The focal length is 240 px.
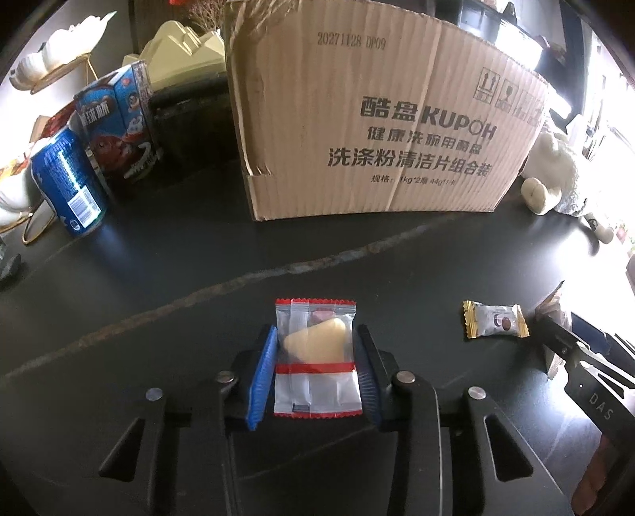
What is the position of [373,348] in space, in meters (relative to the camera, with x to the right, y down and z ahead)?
(0.025, 0.033, 0.098)

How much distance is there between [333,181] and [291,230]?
0.05 metres

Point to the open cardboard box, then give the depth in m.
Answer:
(376, 131), 0.120 m

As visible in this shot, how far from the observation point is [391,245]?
16.8 cm

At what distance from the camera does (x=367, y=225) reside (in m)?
0.18

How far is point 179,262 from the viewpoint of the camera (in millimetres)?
154

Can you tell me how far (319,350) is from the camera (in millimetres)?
117

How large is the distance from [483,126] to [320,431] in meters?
0.21

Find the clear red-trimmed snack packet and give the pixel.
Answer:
(316,357)

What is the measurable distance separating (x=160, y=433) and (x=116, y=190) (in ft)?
0.93

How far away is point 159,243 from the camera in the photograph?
0.16 metres

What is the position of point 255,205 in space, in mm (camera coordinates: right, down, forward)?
(-40, -44, 158)

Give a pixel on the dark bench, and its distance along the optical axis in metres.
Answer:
[159, 278], 0.147 metres

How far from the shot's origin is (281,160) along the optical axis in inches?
5.15

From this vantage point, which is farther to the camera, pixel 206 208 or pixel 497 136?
pixel 206 208

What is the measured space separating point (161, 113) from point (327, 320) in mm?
264

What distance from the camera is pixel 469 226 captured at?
0.18 m

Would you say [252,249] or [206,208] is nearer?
[252,249]

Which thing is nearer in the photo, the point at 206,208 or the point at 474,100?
the point at 474,100

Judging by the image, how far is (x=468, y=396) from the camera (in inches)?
2.47
